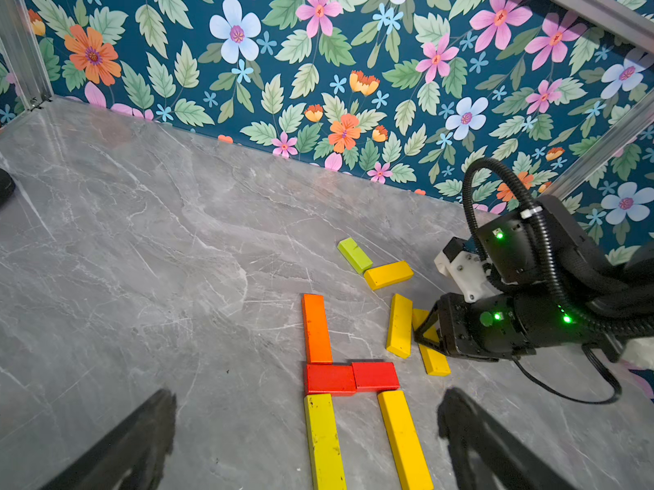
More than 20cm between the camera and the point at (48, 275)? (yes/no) yes
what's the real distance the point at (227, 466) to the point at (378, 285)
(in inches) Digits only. 11
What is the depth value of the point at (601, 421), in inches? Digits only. 18
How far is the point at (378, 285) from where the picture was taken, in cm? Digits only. 44
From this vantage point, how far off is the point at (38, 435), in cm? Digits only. 22
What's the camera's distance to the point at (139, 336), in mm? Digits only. 288
